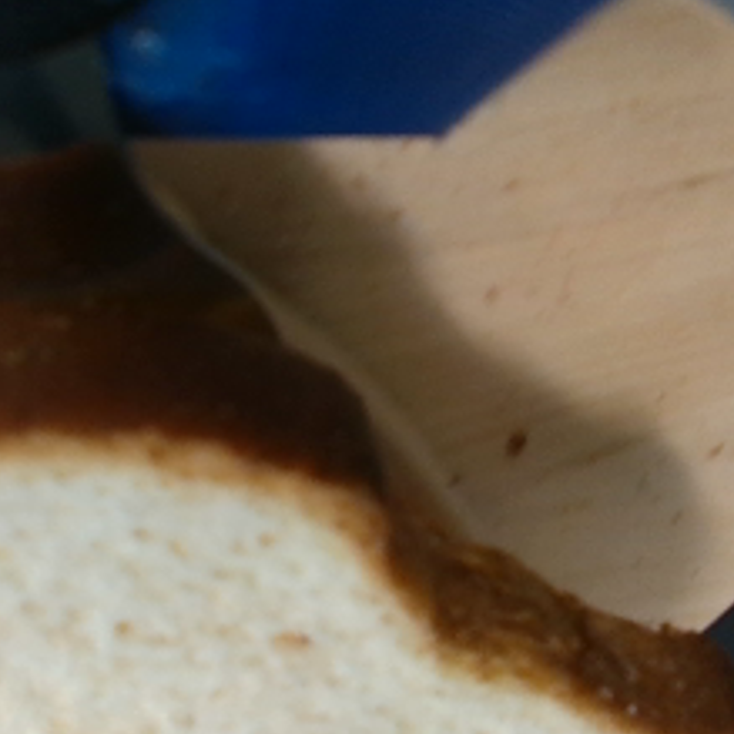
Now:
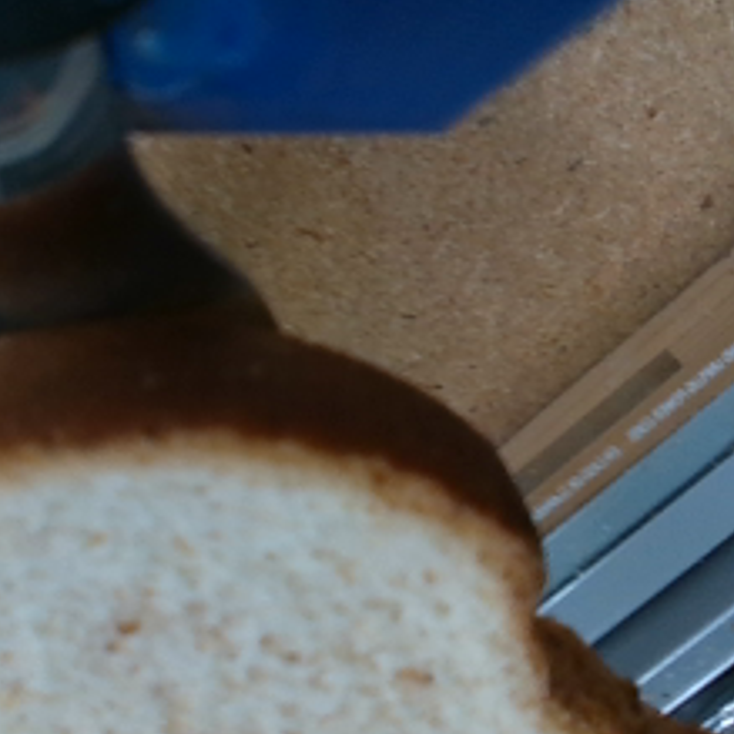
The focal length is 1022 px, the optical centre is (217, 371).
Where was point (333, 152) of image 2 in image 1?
out of view
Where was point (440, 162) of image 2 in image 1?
out of view
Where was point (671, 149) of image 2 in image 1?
out of view
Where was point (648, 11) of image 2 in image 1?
out of view
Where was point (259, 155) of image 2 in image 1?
out of view
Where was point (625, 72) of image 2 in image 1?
out of view
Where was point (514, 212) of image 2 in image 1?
out of view
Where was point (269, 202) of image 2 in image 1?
out of view
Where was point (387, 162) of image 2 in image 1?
out of view
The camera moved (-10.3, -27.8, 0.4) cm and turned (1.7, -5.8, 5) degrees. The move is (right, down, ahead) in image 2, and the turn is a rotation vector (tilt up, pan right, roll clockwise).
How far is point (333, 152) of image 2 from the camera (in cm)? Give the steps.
Same point in image 1: out of view, so can't triangulate
Estimated depth ≈ 23.9 cm
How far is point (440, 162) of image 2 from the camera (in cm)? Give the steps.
Same point in image 1: out of view, so can't triangulate
Estimated depth ≈ 24.1 cm
